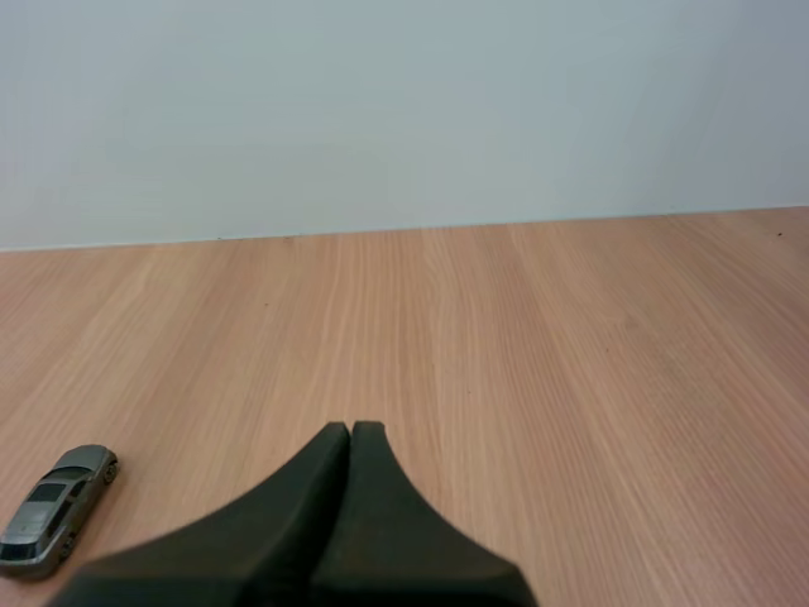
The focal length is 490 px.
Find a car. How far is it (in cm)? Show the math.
Pixel: (38, 540)
Endpoints: (30, 495), (81, 528)
Size in pixels = √((81 - 30)² + (528 - 495)²) = 61 px
Actual size ≈ 2.8 cm
Depth = focal length × actual size / size in pixels = 490 × 2.8 / 61 = 22.5 cm
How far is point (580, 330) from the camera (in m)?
0.349
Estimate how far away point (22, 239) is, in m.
0.485
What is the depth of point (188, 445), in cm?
27.9
